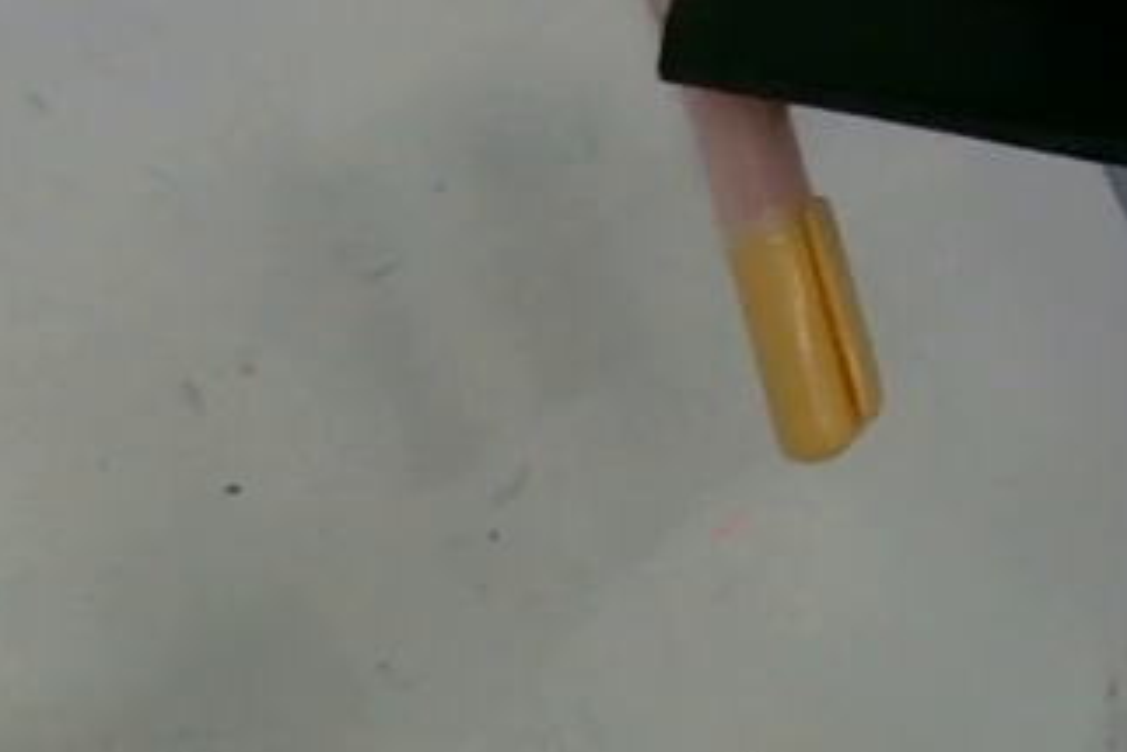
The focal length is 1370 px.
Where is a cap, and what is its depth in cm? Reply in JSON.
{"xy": [813, 330], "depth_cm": 24.2}
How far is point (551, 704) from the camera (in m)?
0.316
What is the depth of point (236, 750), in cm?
26.2
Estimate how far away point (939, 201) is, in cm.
49.5
